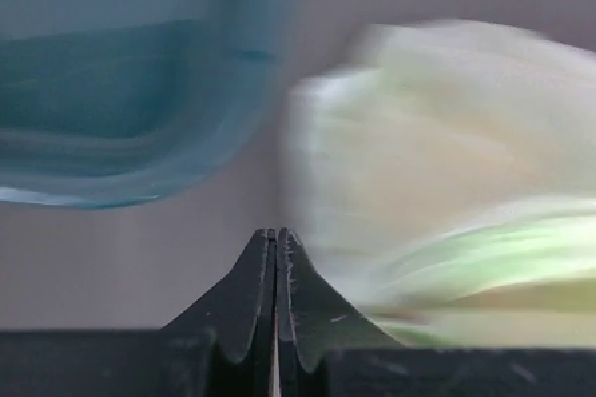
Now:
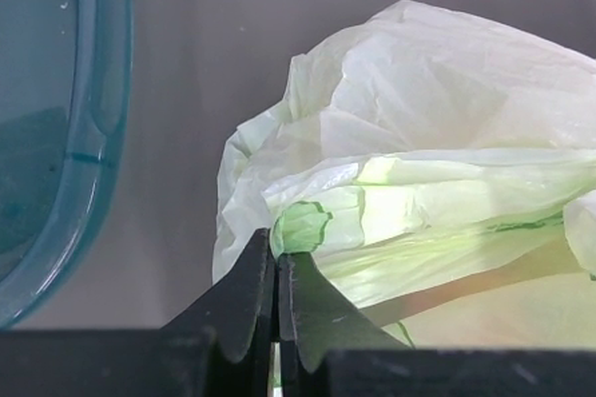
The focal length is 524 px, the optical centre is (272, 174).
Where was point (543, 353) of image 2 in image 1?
on the gripper
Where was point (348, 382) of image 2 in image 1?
on the gripper
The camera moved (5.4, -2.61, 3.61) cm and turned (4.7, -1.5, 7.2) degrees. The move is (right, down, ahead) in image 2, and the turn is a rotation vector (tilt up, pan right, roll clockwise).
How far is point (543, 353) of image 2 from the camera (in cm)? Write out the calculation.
Same point in image 1: it moves with the camera, so can't triangulate
Depth by eye: about 3.3 cm
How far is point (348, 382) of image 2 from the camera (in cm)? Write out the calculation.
Same point in image 1: it moves with the camera, so can't triangulate
Depth by eye: about 3.2 cm
